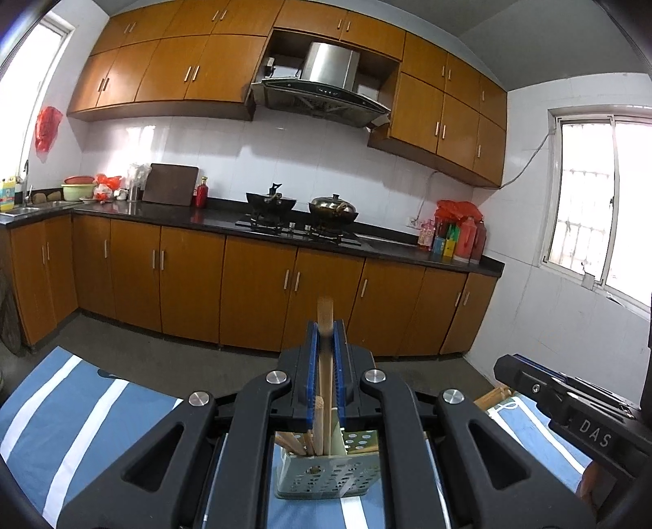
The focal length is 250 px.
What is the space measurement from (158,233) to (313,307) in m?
0.958

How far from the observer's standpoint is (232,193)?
5.476 feet

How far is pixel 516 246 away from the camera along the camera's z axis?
1494 millimetres

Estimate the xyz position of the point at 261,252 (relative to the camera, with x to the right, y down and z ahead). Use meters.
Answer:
(-0.328, -0.060, 1.264)

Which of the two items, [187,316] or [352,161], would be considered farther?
[352,161]

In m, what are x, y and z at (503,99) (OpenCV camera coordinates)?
(1.594, -1.473, 1.445)

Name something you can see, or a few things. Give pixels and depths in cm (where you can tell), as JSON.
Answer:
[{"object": "green perforated utensil holder", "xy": [326, 474], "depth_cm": 20.1}, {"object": "wok", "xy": [271, 202], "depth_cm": 134.3}, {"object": "wooden chopstick", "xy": [325, 309]}, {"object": "lidded pot", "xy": [332, 208], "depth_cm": 147.0}, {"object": "blue-and-white striped cloth", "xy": [82, 411]}]

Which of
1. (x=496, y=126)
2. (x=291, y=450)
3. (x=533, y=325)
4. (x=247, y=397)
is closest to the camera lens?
(x=247, y=397)

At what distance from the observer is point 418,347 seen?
1649mm

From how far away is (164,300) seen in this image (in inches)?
48.28

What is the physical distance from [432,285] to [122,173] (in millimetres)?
2474

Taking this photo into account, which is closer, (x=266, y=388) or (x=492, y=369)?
(x=266, y=388)

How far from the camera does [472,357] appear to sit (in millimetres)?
1759

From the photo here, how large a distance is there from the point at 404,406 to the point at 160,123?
7.131ft

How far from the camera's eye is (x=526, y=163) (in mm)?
1380

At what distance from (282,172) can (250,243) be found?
0.721 metres

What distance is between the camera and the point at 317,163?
1729mm

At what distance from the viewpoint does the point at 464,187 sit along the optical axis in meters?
1.998
